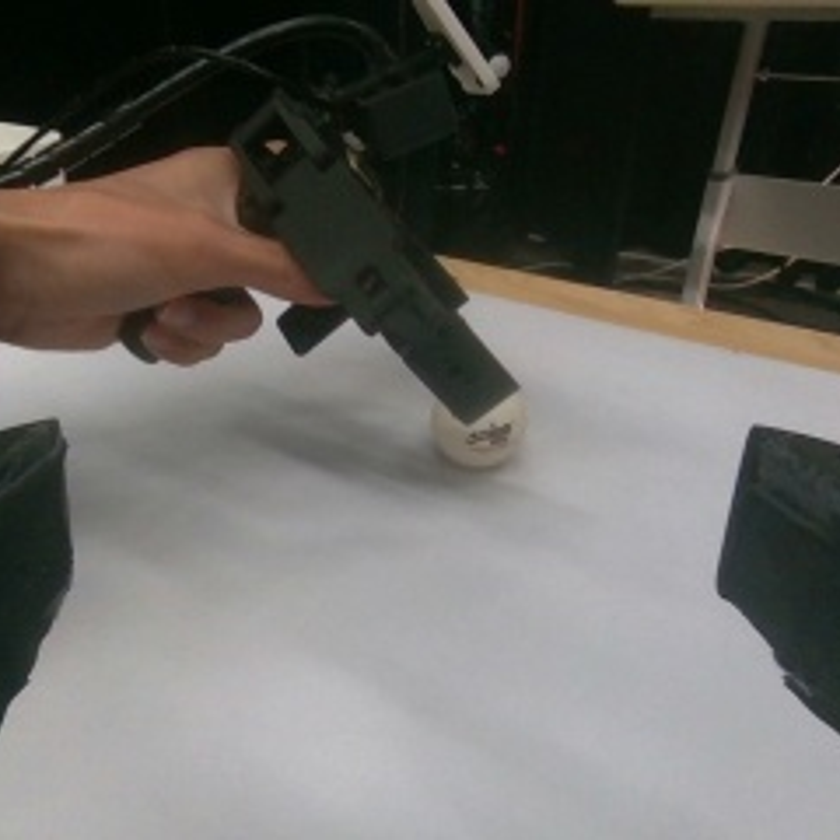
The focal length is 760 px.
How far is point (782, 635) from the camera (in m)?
0.079
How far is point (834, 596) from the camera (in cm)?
7.1
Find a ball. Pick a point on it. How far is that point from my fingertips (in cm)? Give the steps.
Where the fingertips would meet: at (377, 463), depth ≈ 11.2 cm
Ball: at (474, 446), depth ≈ 31.6 cm
Forward = object depth - fingertip depth = 31.6 - 11.2 = 20.4 cm
Right of the fingertips ≈ 5.6 cm
Down from the fingertips ≈ 0.5 cm
Total distance = sqrt(forward^2 + right^2 + down^2) = sqrt(20.4^2 + 5.6^2 + 0.5^2) = 21.2 cm
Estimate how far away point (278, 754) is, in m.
0.220
